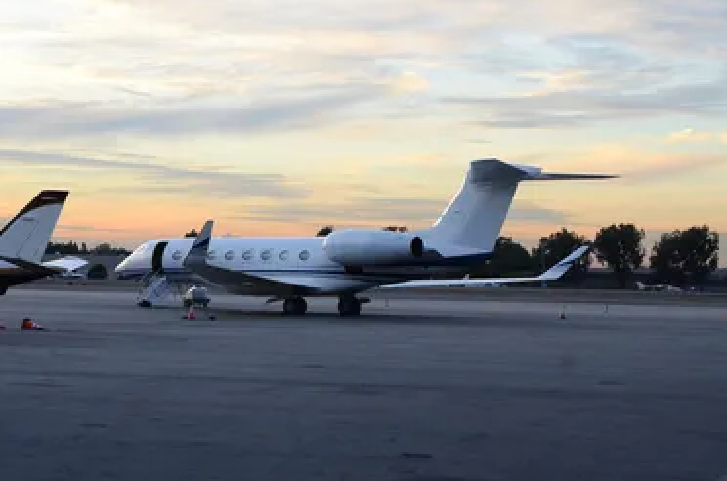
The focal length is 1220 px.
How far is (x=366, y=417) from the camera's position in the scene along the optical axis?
14792mm

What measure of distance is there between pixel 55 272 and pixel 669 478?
77.3ft

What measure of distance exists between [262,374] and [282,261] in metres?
25.3

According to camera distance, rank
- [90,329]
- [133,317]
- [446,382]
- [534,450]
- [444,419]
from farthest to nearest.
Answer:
[133,317] → [90,329] → [446,382] → [444,419] → [534,450]

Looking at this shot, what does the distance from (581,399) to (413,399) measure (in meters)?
2.40

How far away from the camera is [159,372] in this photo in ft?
66.3

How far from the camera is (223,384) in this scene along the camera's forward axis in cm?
1849

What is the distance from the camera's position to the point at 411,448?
1231 centimetres

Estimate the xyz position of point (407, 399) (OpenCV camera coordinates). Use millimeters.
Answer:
(598, 2179, 16822)

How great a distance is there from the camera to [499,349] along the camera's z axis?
27852mm

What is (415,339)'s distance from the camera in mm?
31064

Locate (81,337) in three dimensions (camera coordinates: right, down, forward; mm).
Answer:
(-6839, 2348, 29348)

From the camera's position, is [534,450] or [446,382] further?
[446,382]

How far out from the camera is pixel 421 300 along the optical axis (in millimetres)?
74105

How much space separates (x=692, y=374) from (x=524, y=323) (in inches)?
781

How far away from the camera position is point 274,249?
45.9 m

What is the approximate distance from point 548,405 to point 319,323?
74.9 feet

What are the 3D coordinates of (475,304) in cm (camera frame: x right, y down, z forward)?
(630, 358, 6946)

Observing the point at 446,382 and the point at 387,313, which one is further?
the point at 387,313

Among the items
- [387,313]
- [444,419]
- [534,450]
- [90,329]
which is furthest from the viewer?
[387,313]

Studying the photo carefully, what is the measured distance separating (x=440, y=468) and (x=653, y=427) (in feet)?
14.0

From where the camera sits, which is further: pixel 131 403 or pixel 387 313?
pixel 387 313

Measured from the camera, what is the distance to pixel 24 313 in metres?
43.0
